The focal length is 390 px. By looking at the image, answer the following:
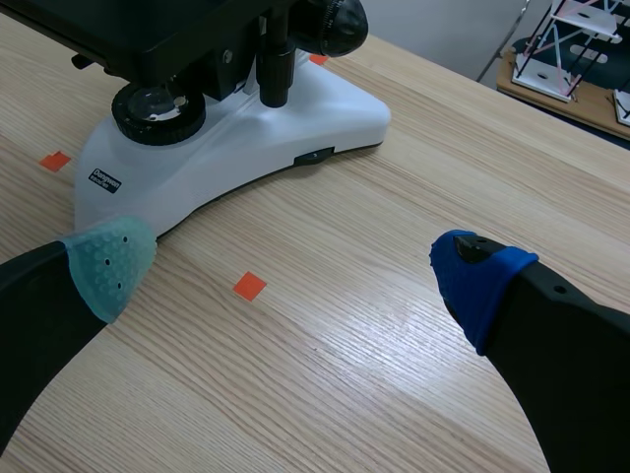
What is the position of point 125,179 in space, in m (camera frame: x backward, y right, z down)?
(-0.273, -0.140, -0.039)

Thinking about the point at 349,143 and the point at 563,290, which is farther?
the point at 349,143

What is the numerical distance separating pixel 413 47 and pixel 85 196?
1339 millimetres

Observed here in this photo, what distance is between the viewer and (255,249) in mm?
323

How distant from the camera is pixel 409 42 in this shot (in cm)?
133.9

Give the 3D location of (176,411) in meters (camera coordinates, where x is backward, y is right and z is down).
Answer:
(-0.252, -0.096, 0.117)

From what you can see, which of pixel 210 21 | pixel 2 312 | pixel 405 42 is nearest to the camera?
pixel 2 312

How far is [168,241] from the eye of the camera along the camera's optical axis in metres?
0.317

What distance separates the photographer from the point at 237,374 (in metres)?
0.269

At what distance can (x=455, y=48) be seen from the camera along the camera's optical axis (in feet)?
4.309

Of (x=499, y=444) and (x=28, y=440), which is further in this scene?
(x=499, y=444)

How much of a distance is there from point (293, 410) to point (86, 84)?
1.267 feet

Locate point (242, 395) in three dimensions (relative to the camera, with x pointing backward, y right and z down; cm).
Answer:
(-26.3, -5.4, 11.0)

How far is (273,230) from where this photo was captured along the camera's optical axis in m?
0.335

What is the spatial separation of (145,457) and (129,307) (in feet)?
0.335

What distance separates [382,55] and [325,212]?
0.264 meters

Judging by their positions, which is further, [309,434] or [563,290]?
[309,434]

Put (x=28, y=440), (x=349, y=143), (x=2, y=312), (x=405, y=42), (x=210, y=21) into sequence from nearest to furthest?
(x=2, y=312), (x=210, y=21), (x=28, y=440), (x=349, y=143), (x=405, y=42)

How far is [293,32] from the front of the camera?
264 millimetres

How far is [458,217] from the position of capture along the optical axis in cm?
36.8

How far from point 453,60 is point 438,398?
1.345m

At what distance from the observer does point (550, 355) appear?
7.6 centimetres

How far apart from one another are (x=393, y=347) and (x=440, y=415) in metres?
0.056
